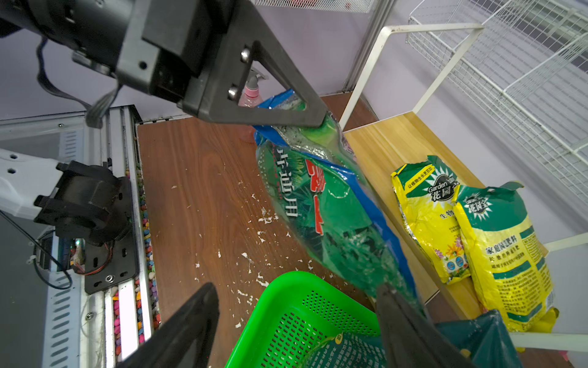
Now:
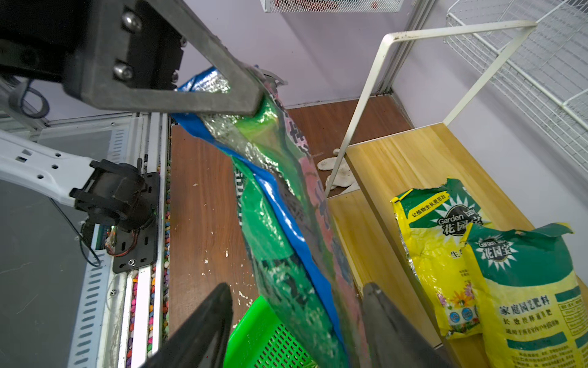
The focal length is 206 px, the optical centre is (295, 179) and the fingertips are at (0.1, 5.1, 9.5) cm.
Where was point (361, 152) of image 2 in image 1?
[351, 138]
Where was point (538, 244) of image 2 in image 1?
[504, 197]
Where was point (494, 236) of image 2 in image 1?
[474, 194]
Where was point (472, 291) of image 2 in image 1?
[462, 242]
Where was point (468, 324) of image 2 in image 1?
[461, 269]
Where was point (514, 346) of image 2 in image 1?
[498, 277]
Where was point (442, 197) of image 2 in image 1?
[429, 169]
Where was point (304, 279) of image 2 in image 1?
[380, 238]
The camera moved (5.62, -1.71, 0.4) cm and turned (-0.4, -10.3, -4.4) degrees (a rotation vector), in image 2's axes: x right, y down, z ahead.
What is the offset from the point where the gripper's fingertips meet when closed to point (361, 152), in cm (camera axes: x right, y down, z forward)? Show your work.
Match in image 1: (351, 138)
Lens distortion: small
Without the rotation = (351, 138) rotated by (0.4, 10.3, 4.4) degrees = (397, 140)
Shift in x = 397 - 361 = 36 px
Pixels from centre = 397 - 295 = 102 px
Depth = (focal length · move right - pixels from centre · move ahead) / shift = (206 · 5.62 - 102 · 0.4) / 36 = (1157.72 - 40.8) / 36 = 1116.92 / 36 = 31.0 cm
Right of the camera ≈ 9.9 cm
Down from the camera ≈ -3.8 cm
From the fingertips = (right, down, depth) - fingertips = (9.9, -3.8, 31.0) - (0.1, 5.1, 9.5) = (9.8, -8.9, 21.5) cm
Between the fingers? no
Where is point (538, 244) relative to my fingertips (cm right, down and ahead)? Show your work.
Match in image 1: (504, 197)
Lens distortion: small
Without the rotation = (504, 197) rotated by (0.4, 10.3, 4.4) degrees = (594, 221)
Shift in x = 594 - 538 = 56 px
Pixels from centre = 594 - 295 = 299 px
Depth = (focal length · move right - pixels from centre · move ahead) / shift = (206 · 5.62 - 299 · 0.4) / 56 = (1157.72 - 119.6) / 56 = 1038.12 / 56 = 18.5 cm
Right of the camera ≈ 21.9 cm
Down from the camera ≈ 5.6 cm
From the fingertips = (right, down, depth) - fingertips = (21.9, 5.6, 18.5) - (0.1, 5.1, 9.5) = (21.8, 0.5, 9.0) cm
Between the fingers? no
